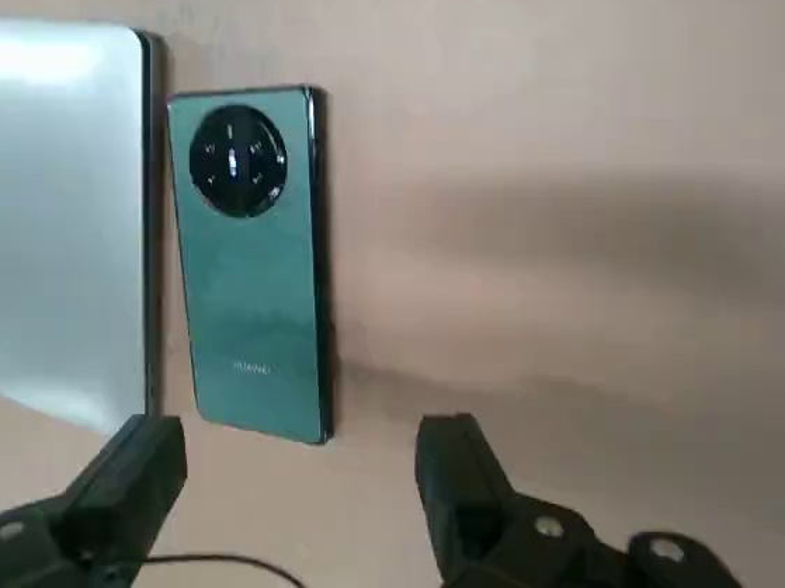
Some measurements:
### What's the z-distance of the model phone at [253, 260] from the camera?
24.1 centimeters

